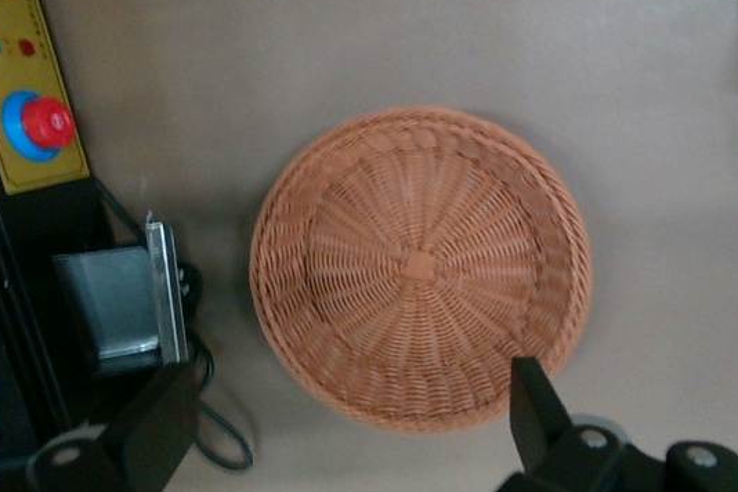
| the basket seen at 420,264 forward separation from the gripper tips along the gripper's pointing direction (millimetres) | 332 |
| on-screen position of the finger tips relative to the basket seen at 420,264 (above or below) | below |
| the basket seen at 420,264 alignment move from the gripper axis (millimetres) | 8 to the right, then 76 down |
